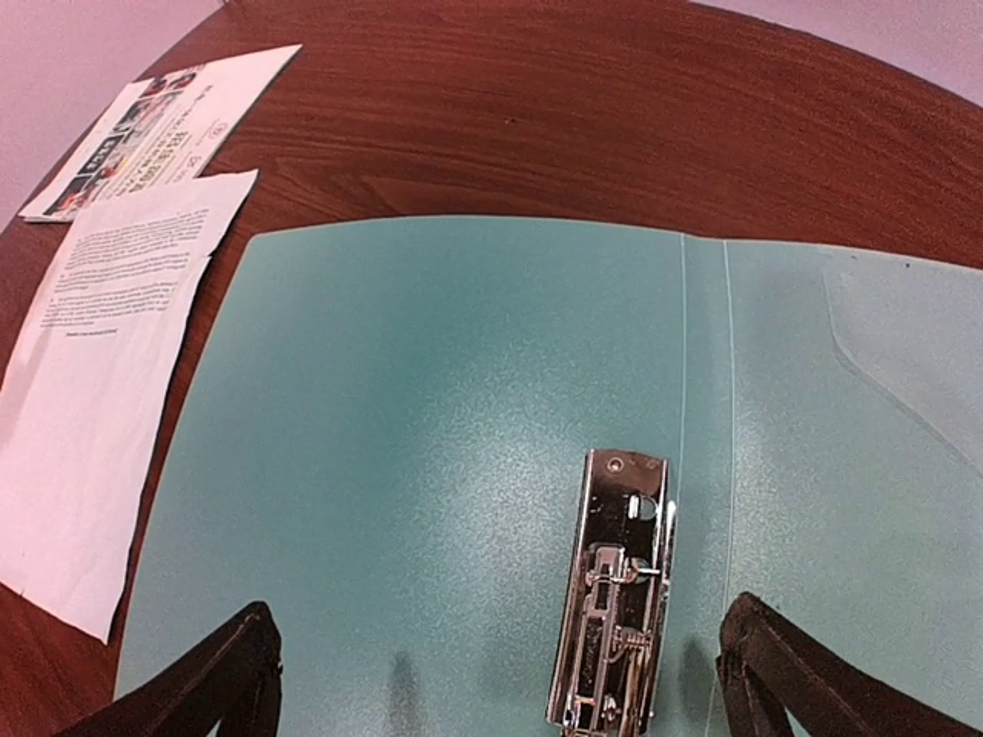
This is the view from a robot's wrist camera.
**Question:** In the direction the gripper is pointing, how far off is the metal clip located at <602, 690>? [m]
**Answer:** 0.022 m

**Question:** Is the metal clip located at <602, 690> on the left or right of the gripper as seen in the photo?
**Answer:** right

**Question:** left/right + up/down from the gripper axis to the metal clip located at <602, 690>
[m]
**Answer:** right 0.033 m, then down 0.062 m

